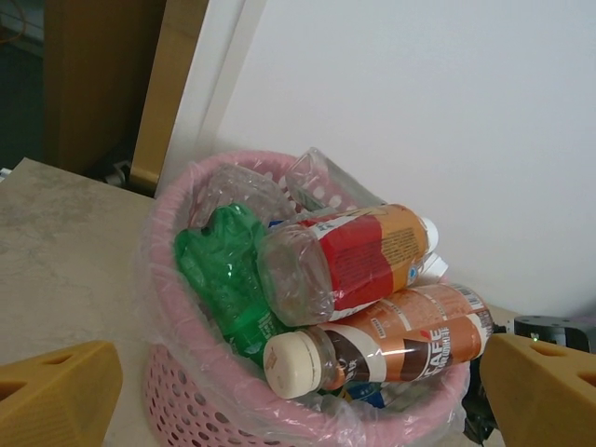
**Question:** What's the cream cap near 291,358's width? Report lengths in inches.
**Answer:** 1.2in

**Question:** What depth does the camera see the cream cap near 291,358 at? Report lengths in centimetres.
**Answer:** 18.2cm

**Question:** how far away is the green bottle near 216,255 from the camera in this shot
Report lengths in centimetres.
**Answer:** 21.5cm

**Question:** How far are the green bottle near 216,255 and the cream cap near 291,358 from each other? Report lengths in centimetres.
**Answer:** 7.4cm

